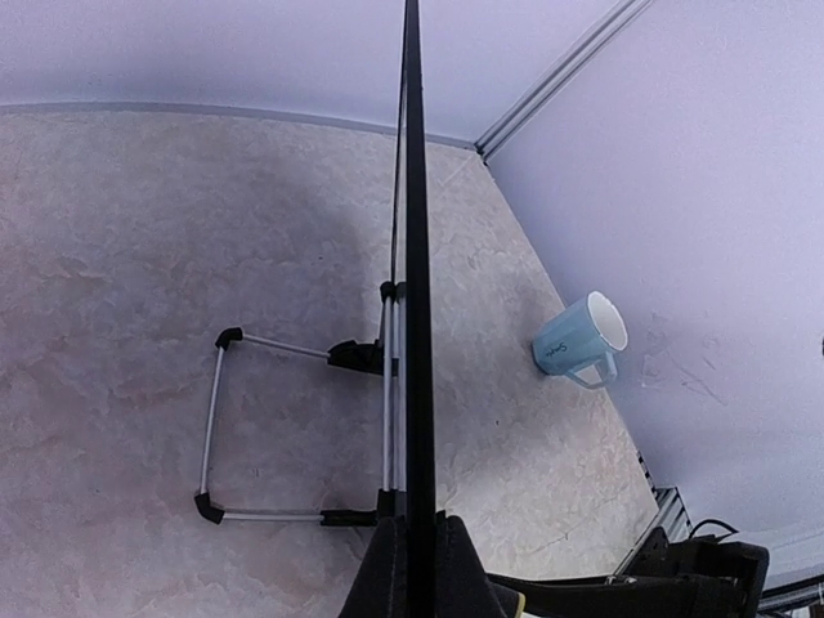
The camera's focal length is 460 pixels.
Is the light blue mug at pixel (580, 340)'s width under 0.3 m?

Yep.

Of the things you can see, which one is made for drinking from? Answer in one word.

Mug

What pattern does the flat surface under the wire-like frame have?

Mottled, marble-like veining

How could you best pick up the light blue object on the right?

Grip it by its handle

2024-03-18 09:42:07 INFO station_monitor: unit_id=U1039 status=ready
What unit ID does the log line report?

U1039

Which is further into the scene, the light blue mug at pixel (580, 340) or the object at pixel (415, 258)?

I'd go with the light blue mug.

